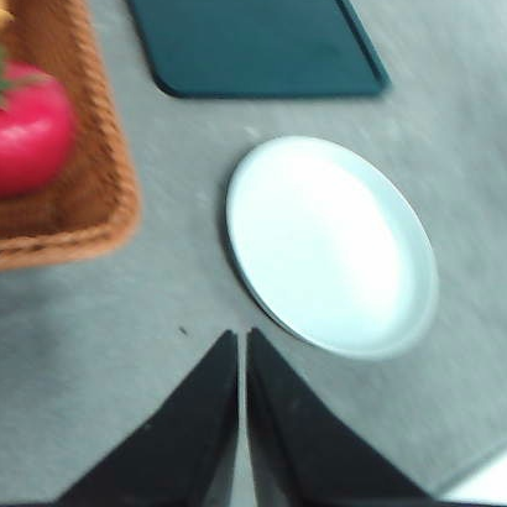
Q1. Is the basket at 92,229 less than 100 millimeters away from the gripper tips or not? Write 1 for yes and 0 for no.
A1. 0

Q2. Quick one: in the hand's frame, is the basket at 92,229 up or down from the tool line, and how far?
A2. 42 millimeters down

